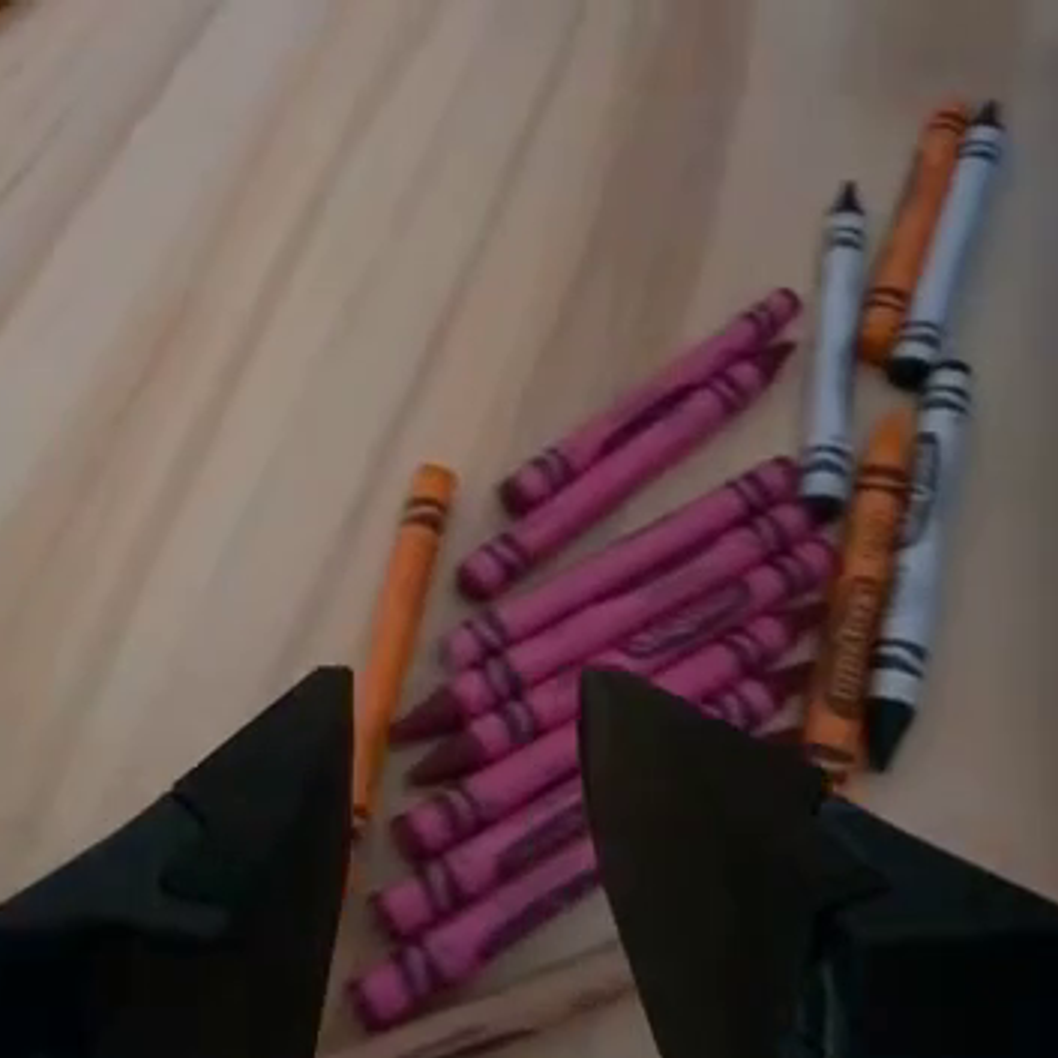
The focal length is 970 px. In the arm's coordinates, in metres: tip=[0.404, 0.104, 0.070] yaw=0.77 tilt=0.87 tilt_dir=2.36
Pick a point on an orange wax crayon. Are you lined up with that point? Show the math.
Orange wax crayon: pixel (933, 166)
Where the gripper would land, going straight down: (463, 846)
Offset right in the picture ≈ 0.117 m
Offset up in the picture ≈ 0.157 m
Picture right, in the arm's axes = (cos(yaw), sin(yaw)) = (cos(0.77), sin(0.77)) = (0.718, 0.696)
Picture up, in the arm's axes = (-sin(yaw), cos(yaw)) = (-0.696, 0.718)
Move = offset right * picture right + offset up * picture up = 0.117 * (0.718, 0.696) + 0.157 * (-0.696, 0.718) = (-0.025, 0.194) m
Target = tip + move = (0.404, 0.104) + (-0.025, 0.194) = (0.379, 0.298) m
Length of the move = sqrt((-0.025)^2 + 0.194^2) = 0.196 m
Lined up (within 0.02 m)? 0.196 >= 0.02, so no
